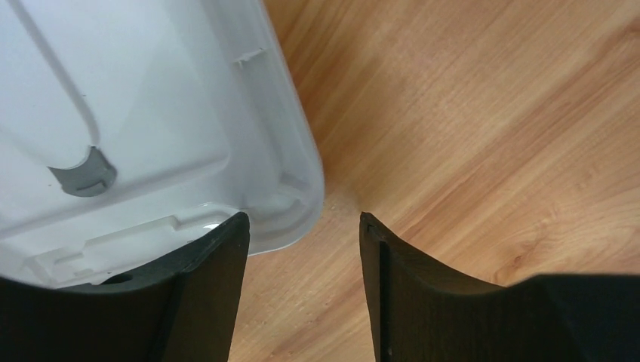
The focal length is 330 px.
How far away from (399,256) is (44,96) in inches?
6.23

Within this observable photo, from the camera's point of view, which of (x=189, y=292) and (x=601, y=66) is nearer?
(x=189, y=292)

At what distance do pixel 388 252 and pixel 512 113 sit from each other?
8.4 cm

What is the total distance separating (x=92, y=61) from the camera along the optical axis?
0.131 meters

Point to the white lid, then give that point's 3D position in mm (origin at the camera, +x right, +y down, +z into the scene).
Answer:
(151, 90), at (-69, -37, 135)

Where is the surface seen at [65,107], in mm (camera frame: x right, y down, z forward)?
(-109, -31, 140)

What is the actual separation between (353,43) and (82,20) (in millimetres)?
105

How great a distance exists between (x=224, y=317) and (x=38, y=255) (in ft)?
0.454

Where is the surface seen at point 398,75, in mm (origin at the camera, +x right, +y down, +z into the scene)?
(32, -41, 128)

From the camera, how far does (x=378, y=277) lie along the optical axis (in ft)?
0.338

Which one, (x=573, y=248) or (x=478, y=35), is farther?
(x=573, y=248)

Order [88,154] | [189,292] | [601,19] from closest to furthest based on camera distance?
1. [189,292]
2. [601,19]
3. [88,154]

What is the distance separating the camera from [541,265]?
0.164 meters

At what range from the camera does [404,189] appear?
0.491 feet

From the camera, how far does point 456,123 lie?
135 mm

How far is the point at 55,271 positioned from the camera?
0.591 ft

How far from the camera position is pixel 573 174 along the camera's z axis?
0.142m

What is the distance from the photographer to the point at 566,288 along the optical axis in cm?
3.3
